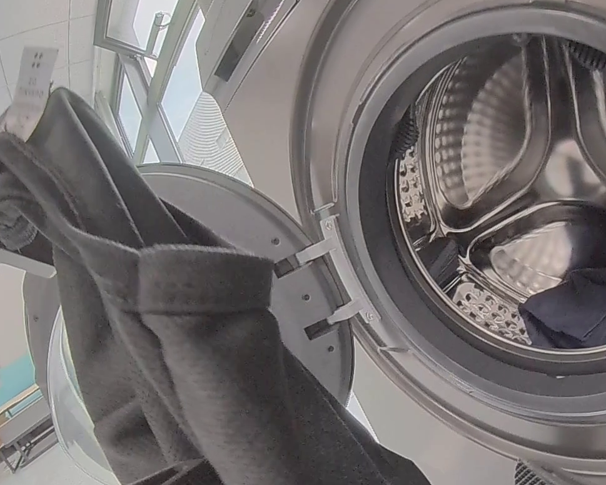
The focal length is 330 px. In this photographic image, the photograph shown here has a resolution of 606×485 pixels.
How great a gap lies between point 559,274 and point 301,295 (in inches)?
16.36

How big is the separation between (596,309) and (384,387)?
28.7 centimetres

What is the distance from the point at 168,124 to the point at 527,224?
2843mm

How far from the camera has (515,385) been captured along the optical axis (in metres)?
0.239

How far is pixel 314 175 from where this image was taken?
1.137ft

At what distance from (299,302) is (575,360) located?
28.7 centimetres

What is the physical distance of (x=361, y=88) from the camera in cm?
25.7

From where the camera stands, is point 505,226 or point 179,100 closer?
point 505,226

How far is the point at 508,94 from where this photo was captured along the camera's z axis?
404 mm

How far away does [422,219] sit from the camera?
0.570m

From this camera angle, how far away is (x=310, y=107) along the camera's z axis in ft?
1.024

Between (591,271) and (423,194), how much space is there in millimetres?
306

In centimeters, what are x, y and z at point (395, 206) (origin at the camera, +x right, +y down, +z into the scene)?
(10.2, -4.2, 35.7)

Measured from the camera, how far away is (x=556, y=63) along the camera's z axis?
32.4 cm

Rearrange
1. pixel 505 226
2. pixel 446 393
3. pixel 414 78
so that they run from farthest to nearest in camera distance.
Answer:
pixel 505 226 → pixel 446 393 → pixel 414 78

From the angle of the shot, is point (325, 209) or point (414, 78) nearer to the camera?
point (414, 78)

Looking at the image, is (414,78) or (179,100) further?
(179,100)

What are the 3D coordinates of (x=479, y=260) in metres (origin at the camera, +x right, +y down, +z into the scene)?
(0.316, 0.024, 0.531)

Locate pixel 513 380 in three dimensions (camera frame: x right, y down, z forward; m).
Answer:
(0.198, 0.127, 0.248)

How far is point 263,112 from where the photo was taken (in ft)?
1.166

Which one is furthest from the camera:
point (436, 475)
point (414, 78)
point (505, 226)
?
point (505, 226)

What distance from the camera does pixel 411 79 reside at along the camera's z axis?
22.1 centimetres

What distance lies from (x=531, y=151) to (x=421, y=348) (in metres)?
0.320
